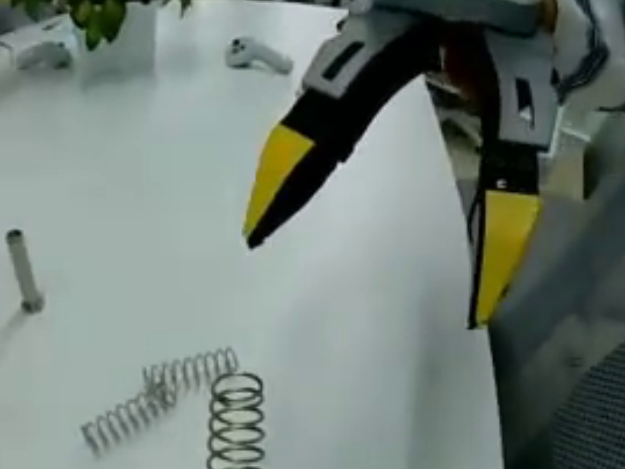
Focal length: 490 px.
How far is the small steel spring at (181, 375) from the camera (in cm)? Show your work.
Actual size ≈ 5.5 cm
Edges: (145, 385), (237, 362)
Size in pixels = √((237 − 145)² + (385 − 362)²) = 95 px
Depth = focal length × actual size ÷ size in pixels = 490 × 5.5 ÷ 95 = 28.4 cm
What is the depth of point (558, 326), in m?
0.272
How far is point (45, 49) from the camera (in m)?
0.831
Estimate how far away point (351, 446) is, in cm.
23.9
